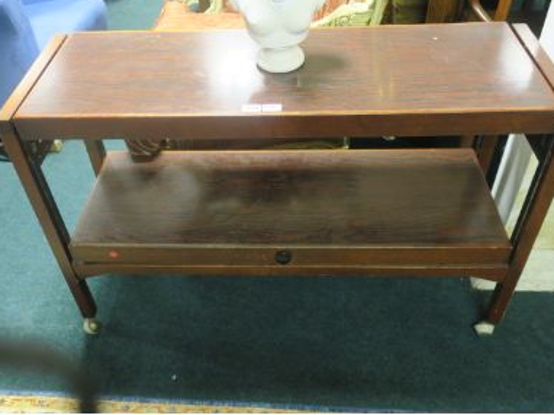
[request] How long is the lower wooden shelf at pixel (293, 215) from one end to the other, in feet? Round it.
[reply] 3 ft or so.
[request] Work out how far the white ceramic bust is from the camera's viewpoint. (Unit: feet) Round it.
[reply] That's 5 ft.
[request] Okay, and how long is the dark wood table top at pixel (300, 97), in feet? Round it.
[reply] 4 ft end to end.
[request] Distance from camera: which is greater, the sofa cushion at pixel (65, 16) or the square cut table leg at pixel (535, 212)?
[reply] The sofa cushion is the farther one.
